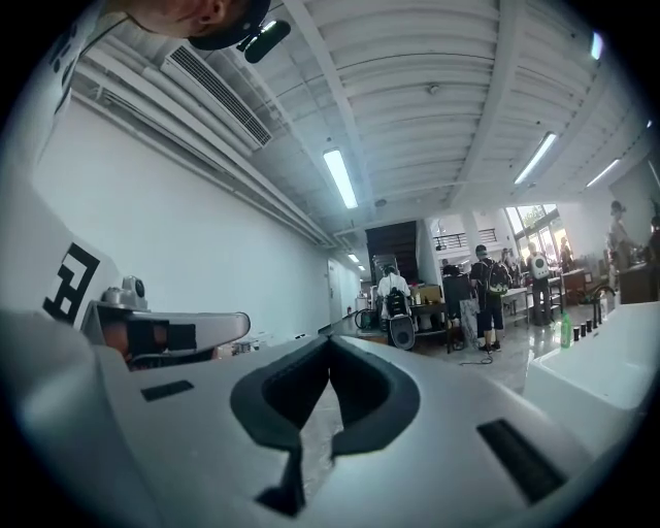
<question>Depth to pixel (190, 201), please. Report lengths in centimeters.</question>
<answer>116.4 centimeters.</answer>
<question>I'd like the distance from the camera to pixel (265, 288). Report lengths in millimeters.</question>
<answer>2048 millimeters.</answer>
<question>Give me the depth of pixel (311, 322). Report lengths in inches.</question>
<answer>122.7 inches.</answer>
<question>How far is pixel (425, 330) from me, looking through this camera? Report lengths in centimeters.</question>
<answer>232.0 centimeters.</answer>
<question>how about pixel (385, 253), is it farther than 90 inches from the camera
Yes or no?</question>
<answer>Yes.</answer>
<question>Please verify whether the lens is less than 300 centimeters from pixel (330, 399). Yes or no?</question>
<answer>Yes.</answer>
